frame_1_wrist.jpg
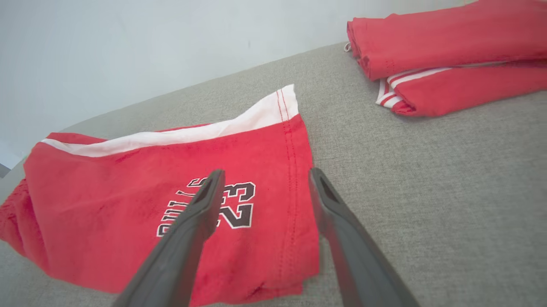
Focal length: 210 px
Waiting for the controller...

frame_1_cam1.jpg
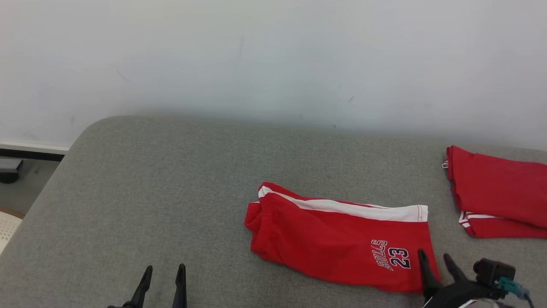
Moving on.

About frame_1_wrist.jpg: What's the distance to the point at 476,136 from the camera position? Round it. About 14 centimetres.
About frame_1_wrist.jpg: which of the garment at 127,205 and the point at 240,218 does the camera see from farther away The garment at 127,205.
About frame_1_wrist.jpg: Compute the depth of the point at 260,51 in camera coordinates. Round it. About 49 centimetres.
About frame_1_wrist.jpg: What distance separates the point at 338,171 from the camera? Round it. About 15 centimetres.
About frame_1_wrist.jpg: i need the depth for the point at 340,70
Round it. About 25 centimetres.
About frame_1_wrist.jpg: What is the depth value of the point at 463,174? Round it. About 13 centimetres.
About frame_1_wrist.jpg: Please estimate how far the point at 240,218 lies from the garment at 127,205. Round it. About 10 centimetres.
